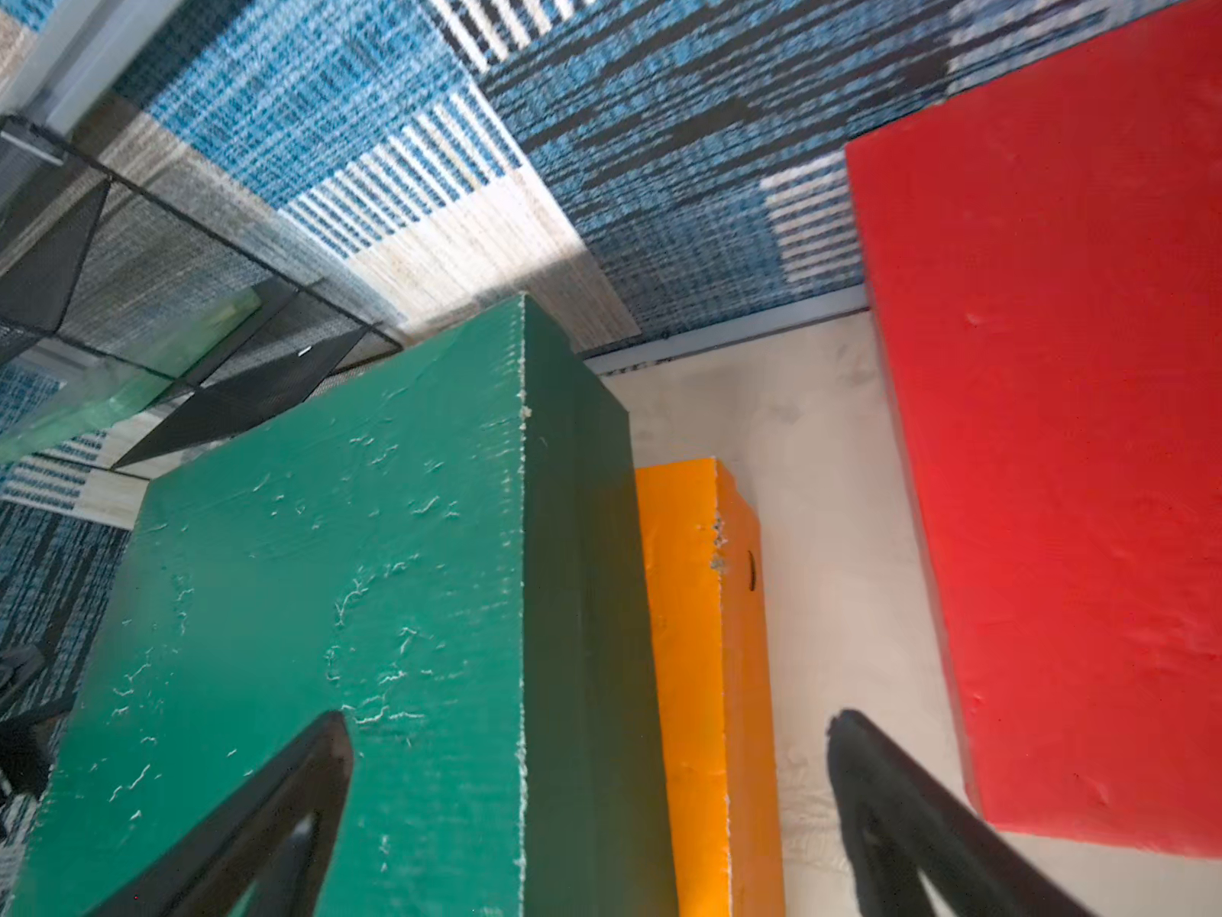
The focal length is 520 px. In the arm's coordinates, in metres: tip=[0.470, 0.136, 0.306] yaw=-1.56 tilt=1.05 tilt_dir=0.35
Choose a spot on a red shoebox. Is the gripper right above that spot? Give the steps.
Red shoebox: pixel (1120, 476)
Where the gripper would land: (784, 752)
Gap right in the image: about 0.144 m
Gap up in the image: about 0.091 m
Image right, in the arm's axes = (cos(yaw), sin(yaw)) = (cos(-1.56), sin(-1.56)) = (0.011, -1.000)
Image up, in the arm's axes = (-sin(yaw), cos(yaw)) = (1.000, 0.011)
Move = gap right * image right + gap up * image up = 0.144 * (0.011, -1.000) + 0.091 * (1.000, 0.011) = (0.093, -0.143) m
Target = tip + move = (0.470, 0.136) + (0.093, -0.143) = (0.563, -0.007) m
Distance to move = sqrt(0.093^2 + (-0.143)^2) = 0.171 m
Lined up (within 0.02 m)? 0.171 >= 0.02, so no
